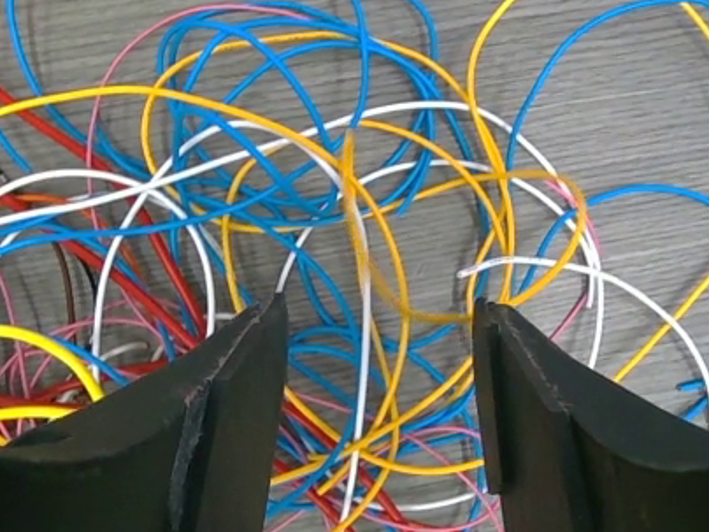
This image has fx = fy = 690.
Q1. Give an estimate of the distance between the point at (x=543, y=51) and the point at (x=441, y=55). In centimeters, please.
A1. 3.4 cm

Q2. please estimate depth for the point at (x=543, y=51)
In centimeters, please.
A2. 22.0 cm

Q3. Depth to the point at (x=21, y=280), please. In centimeters, please.
A3. 21.5 cm

Q4. Length of the straight line joining the point at (x=20, y=151) and the point at (x=425, y=90), in centimeters?
A4. 12.7 cm

Q5. Please tell me the depth of the point at (x=320, y=97) as seen from the camera. In centimeters, please.
A5. 21.9 cm

